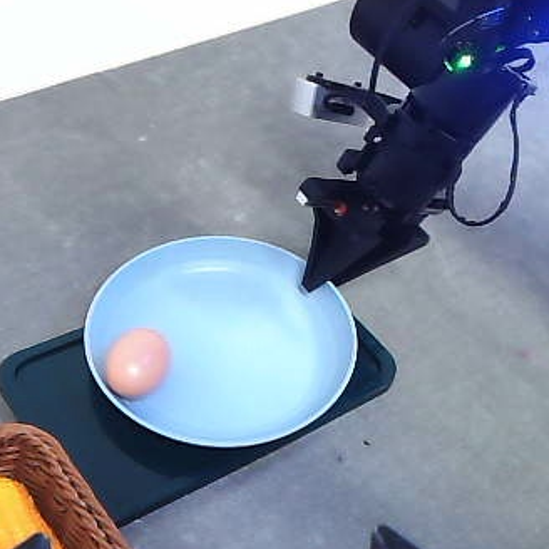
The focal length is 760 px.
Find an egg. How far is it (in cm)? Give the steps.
Location: (139, 359)
Endpoints: (106, 363), (169, 363)
Apparent size = 169 - 106 = 63 px
True size ≈ 4.5 cm
Distance = focal length × true size / apparent size = 760 × 4.5 / 63 = 54.3 cm
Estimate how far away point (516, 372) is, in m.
0.602
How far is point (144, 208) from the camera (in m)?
0.711
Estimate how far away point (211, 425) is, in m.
0.547
